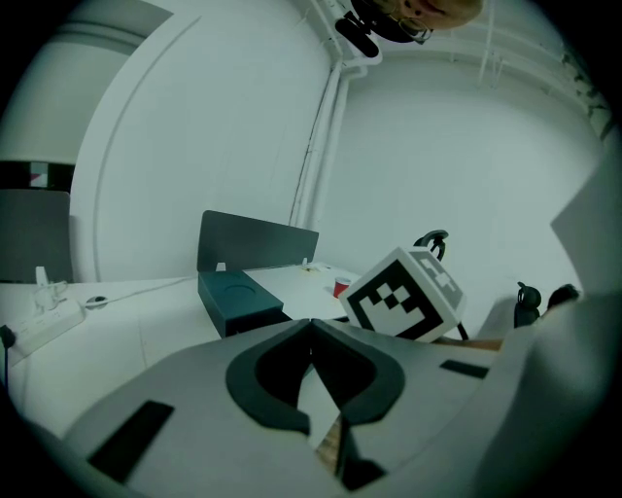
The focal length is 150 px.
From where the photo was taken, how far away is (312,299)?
575mm

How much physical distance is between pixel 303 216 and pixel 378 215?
580 mm

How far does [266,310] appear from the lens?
1.040 feet

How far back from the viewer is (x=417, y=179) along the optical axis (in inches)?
36.09

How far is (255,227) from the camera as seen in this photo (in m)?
0.641

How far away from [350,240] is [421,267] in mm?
1121

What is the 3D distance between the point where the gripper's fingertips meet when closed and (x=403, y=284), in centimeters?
6.5

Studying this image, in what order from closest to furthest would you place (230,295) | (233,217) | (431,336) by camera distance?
(431,336), (230,295), (233,217)

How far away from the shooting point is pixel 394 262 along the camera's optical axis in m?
0.095

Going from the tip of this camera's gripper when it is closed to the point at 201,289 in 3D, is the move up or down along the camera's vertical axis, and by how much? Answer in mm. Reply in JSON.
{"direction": "down", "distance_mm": 63}

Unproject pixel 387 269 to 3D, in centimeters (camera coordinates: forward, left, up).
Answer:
(9.7, -5.4, -1.6)

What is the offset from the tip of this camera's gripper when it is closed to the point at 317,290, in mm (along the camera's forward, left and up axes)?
(563, -20, -145)

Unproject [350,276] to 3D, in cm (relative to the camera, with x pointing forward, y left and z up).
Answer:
(103.5, -28.3, -20.8)

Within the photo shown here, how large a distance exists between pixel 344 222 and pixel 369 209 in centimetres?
22.8

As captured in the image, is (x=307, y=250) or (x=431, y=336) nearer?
(x=431, y=336)

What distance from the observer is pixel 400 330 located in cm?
8.1

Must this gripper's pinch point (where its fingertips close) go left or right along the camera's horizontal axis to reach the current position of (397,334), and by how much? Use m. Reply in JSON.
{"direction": "right", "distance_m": 0.049}

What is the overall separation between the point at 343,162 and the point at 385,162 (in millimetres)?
358

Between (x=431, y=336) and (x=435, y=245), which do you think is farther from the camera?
(x=435, y=245)

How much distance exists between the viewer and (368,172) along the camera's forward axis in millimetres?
1084

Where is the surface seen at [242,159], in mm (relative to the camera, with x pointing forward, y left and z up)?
(601, 328, 425)

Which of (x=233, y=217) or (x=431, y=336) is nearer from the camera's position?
(x=431, y=336)

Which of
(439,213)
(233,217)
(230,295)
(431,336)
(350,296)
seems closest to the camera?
(431,336)

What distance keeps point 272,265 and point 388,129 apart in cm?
143.9

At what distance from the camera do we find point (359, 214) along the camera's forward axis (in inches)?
44.69

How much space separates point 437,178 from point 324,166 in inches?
35.31

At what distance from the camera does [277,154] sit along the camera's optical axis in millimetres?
759
